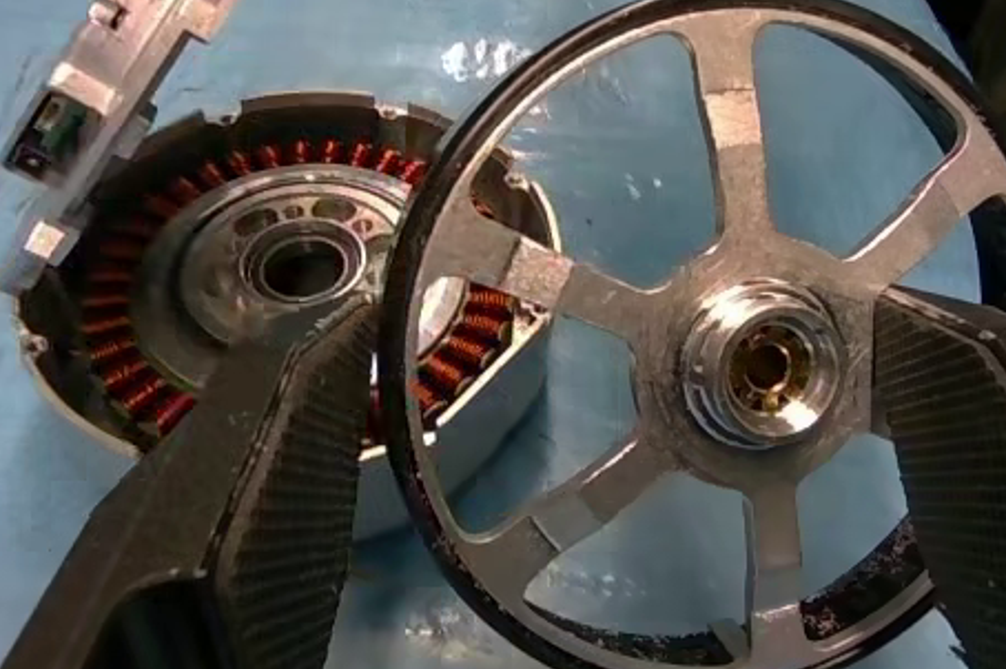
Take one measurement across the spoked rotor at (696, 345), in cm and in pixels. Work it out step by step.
True size ≈ 8.5 cm
Opposite edges: (551, 663), (852, 4)
Size in pixels = √((852 − 551)² + (663 − 4)²) = 724 px
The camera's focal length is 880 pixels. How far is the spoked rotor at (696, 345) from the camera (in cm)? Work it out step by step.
Distance = focal length × true size ÷ size in pixels = 880 × 8.5 ÷ 724 = 10.3 cm
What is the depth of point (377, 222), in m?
0.169
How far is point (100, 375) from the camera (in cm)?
13.9
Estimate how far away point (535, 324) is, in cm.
14.6
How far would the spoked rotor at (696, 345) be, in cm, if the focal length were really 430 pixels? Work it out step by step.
Distance = focal length × true size ÷ size in pixels = 430 × 8.5 ÷ 724 = 5.0 cm
